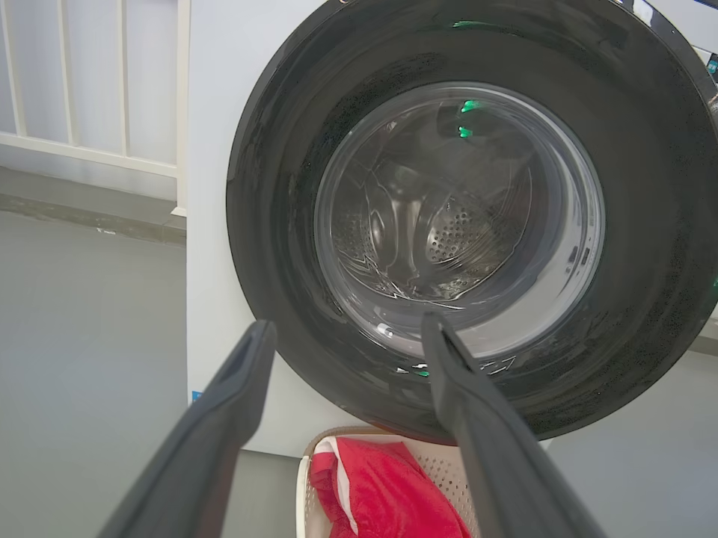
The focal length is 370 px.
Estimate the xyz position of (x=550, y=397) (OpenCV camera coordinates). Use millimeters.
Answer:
(204, 138, 393)

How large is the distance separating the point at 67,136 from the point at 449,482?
4.433ft

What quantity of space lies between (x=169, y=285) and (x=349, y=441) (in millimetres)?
669

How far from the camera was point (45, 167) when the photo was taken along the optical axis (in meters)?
1.13

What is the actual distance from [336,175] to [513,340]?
0.29 meters

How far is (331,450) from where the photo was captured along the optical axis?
0.47 metres

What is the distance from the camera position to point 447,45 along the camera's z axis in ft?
1.02

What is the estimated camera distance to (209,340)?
0.49 metres

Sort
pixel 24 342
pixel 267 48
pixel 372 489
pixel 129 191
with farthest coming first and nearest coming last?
pixel 129 191
pixel 24 342
pixel 372 489
pixel 267 48

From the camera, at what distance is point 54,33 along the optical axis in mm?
950

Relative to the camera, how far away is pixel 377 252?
46.9cm

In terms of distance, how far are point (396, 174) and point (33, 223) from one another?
1.15m

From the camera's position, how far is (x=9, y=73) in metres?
0.98

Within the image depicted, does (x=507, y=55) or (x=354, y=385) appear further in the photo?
(x=354, y=385)

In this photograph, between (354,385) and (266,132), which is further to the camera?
(354,385)

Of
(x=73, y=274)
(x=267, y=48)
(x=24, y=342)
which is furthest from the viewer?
(x=73, y=274)

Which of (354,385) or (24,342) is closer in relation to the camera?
(354,385)

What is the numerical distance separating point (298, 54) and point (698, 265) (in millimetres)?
393

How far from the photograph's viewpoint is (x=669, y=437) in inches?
32.81

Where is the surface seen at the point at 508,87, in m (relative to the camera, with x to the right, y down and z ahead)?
(0.139, -0.171, 0.334)

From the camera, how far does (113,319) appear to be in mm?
763

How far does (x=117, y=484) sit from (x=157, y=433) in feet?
0.28

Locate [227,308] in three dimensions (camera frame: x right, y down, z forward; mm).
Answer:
(-167, 50, 466)
